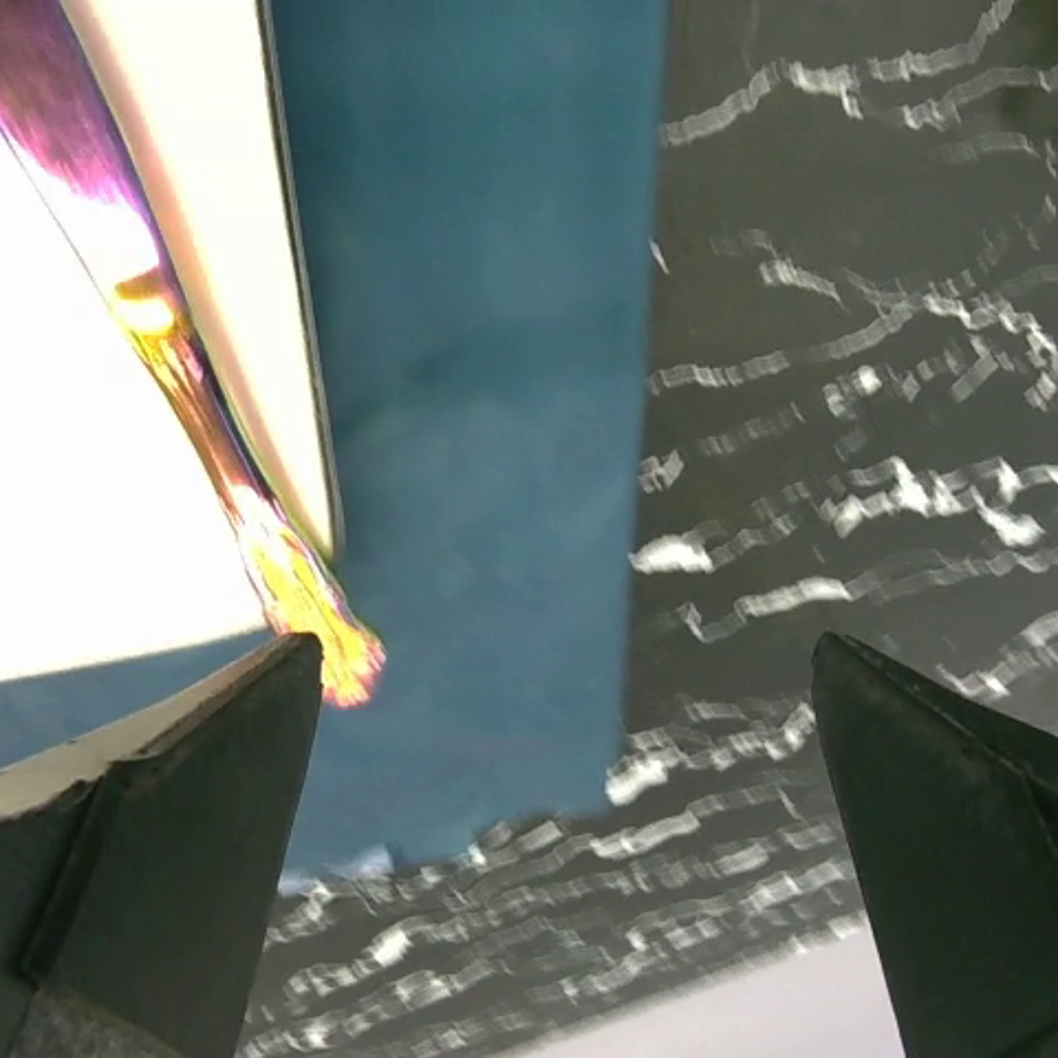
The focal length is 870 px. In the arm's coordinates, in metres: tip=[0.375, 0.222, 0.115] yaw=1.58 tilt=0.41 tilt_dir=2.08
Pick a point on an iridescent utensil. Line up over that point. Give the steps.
Iridescent utensil: at (18, 49)
Where the gripper would land: (426, 383)
Error right in the image ≈ -0.064 m
Error up in the image ≈ 0.084 m
Image right, in the arm's axes = (cos(yaw), sin(yaw)) = (cos(1.58), sin(1.58)) = (-0.009, 1.000)
Image up, in the arm's axes = (-sin(yaw), cos(yaw)) = (-1.000, -0.009)
Move = error right × image right + error up × image up = -0.064 × (-0.009, 1.000) + 0.084 × (-1.000, -0.009) = (-0.083, -0.065) m
Goal = tip + move = (0.375, 0.222) + (-0.083, -0.065) = (0.292, 0.157) m
Length of the move = √((-0.083)² + (-0.065)²) = 0.105 m
Lined up already (within 0.02 m)? 0.105 ≥ 0.02, so no
